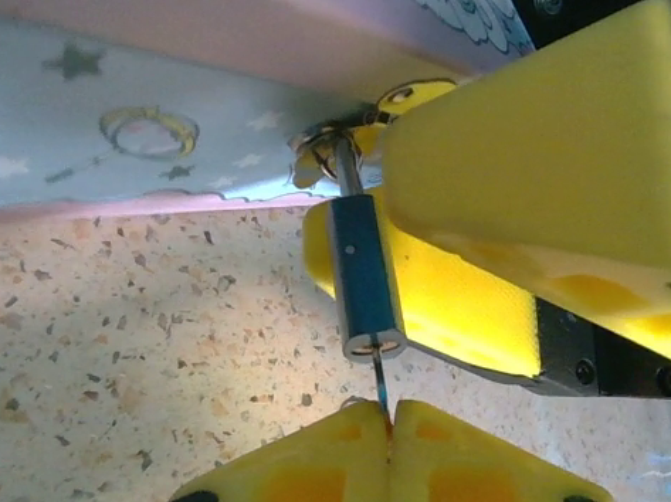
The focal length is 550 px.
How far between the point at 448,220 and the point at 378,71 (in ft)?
0.096

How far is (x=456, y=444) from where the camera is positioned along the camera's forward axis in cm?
7.5

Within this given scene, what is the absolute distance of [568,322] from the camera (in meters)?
0.131

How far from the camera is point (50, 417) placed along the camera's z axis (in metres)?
0.099

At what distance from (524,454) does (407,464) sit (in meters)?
0.016

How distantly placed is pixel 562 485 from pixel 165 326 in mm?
86

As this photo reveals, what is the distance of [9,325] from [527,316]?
104 mm

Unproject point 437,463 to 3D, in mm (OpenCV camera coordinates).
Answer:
(13, 27, 72)

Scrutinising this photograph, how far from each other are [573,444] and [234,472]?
24.1 centimetres

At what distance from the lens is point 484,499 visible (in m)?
0.072

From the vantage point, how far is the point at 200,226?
0.139 metres

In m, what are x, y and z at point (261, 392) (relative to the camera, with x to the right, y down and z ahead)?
(-0.017, 0.034, 0.135)

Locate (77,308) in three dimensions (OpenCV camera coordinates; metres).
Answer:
(-0.049, 0.011, 0.109)

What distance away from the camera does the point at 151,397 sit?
11.4 centimetres

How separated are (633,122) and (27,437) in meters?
0.102

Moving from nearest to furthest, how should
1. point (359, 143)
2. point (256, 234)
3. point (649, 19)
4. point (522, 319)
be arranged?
point (649, 19) < point (359, 143) < point (522, 319) < point (256, 234)

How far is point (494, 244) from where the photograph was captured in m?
0.066

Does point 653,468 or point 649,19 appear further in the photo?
point 653,468

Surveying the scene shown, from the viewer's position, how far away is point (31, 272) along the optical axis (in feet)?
0.346

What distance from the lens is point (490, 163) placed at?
0.066m

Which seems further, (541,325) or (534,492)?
(541,325)

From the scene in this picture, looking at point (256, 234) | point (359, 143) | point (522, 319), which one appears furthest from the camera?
point (256, 234)
